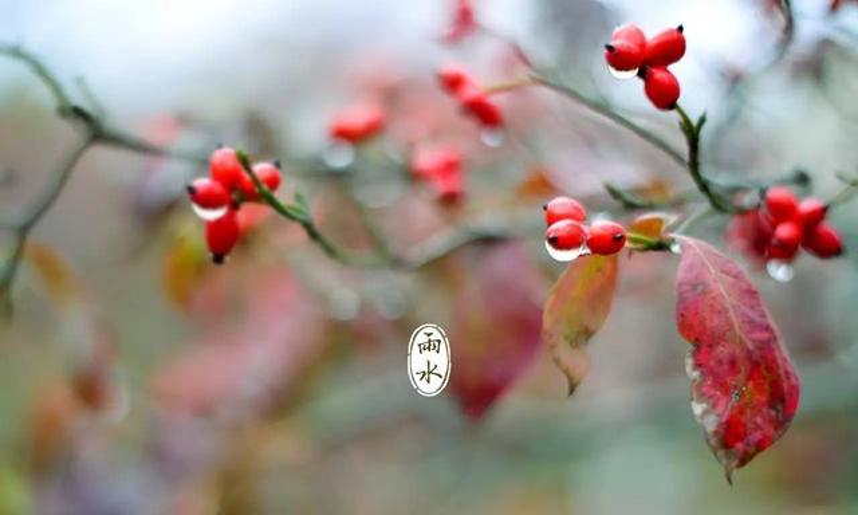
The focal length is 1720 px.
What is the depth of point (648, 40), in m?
0.441
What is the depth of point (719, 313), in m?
0.436
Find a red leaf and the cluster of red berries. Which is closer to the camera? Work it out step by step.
Red leaf: at (732, 358), depth ≈ 43.5 cm
Cluster of red berries: at (786, 228), depth ≈ 48.4 cm
Compare the depths: 43.5 < 48.4
Answer: red leaf
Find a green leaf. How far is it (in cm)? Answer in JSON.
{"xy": [578, 313], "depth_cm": 45.6}
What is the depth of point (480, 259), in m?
0.647
